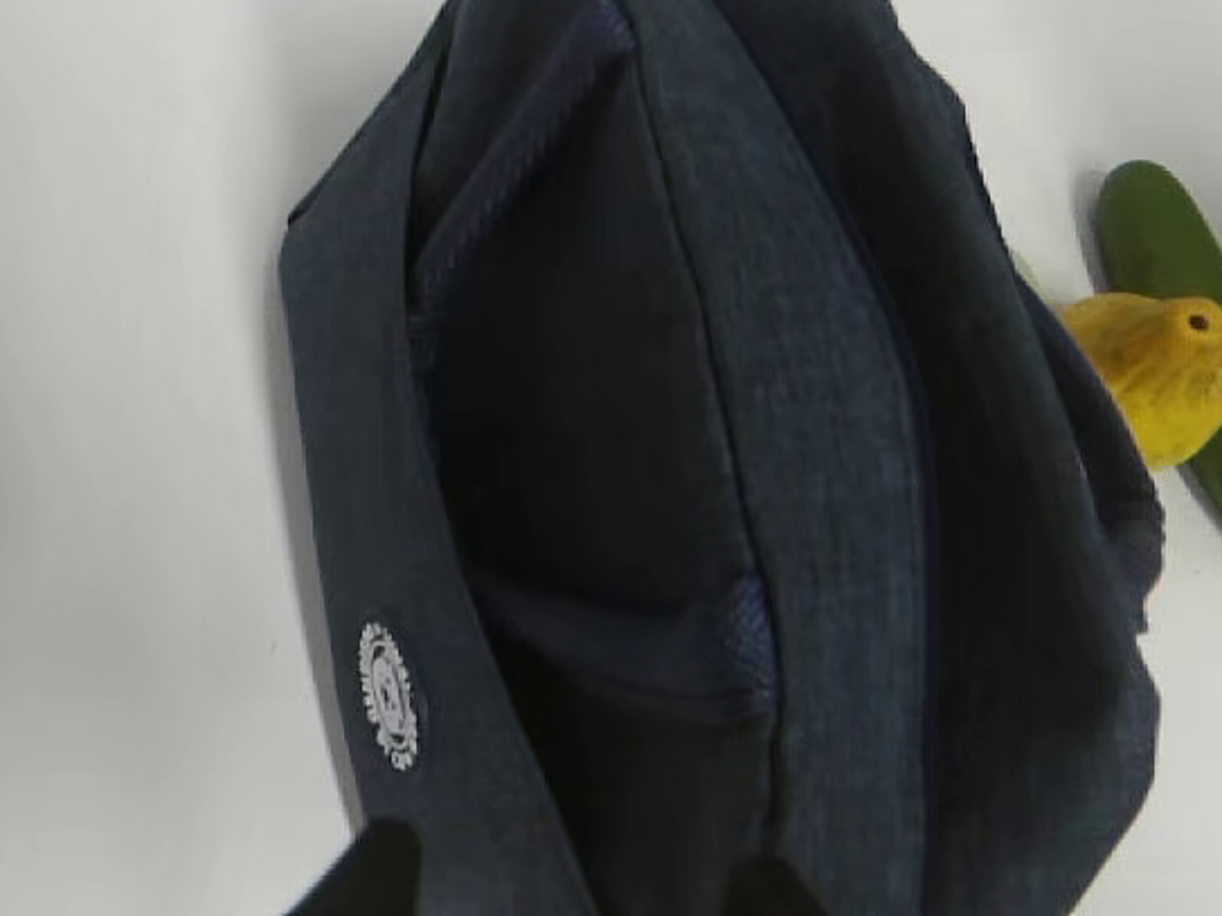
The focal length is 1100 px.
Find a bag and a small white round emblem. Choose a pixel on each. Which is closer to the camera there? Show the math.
Bag: pixel (739, 516), depth ≈ 17.5 cm
Small white round emblem: pixel (383, 669), depth ≈ 26.7 cm
Depths: 17.5 < 26.7
Closer to the camera: bag
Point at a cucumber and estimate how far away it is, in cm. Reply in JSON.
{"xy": [1153, 235], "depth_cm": 47.0}
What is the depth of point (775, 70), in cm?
22.2
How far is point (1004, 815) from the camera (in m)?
0.195
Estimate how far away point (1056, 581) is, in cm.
19.5
